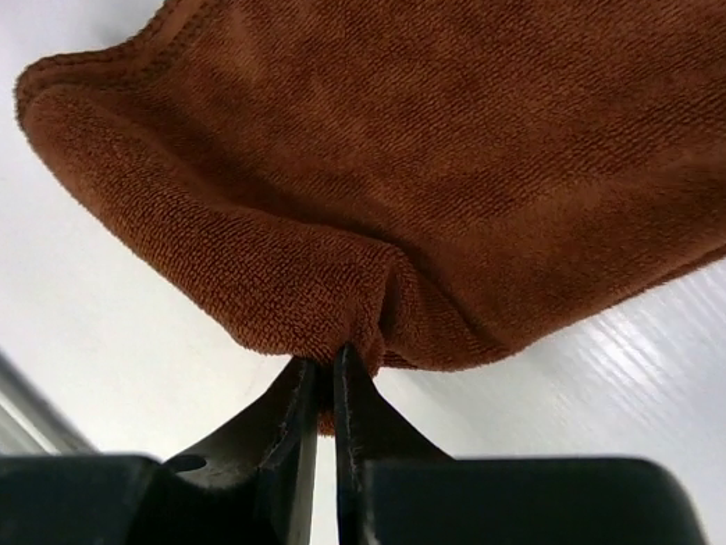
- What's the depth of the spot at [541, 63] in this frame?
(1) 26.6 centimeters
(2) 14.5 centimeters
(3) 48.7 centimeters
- 2
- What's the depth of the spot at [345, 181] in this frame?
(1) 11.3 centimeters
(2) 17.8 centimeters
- 2
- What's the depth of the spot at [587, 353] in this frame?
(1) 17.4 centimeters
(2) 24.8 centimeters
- 1
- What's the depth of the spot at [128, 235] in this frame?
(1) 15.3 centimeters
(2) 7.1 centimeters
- 1
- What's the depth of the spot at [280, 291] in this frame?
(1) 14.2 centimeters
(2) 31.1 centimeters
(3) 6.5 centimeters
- 1
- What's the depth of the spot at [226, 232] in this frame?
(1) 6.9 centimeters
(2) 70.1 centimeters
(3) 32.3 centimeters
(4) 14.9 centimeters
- 4
